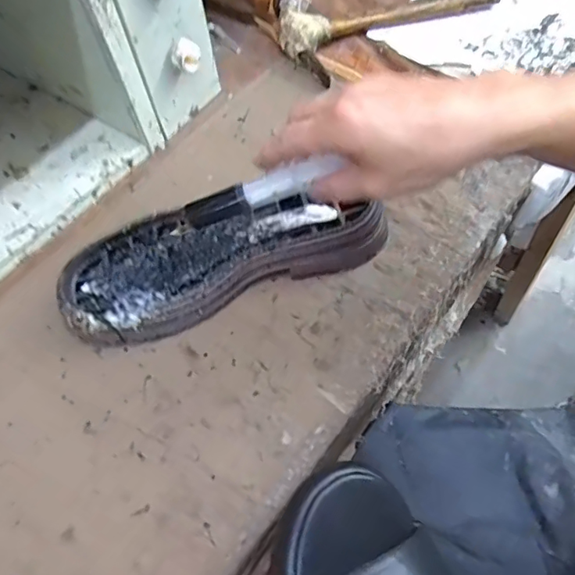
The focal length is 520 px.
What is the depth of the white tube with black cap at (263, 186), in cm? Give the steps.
Edge pixels: (184, 217), (343, 162)
Real size ≈ 11.4 cm
Apparent size = √((343 - 184)² + (217 - 162)²) = 168 px
Distance = focal length · real size / apparent size = 520 · 11.4 / 168 = 35.3 cm
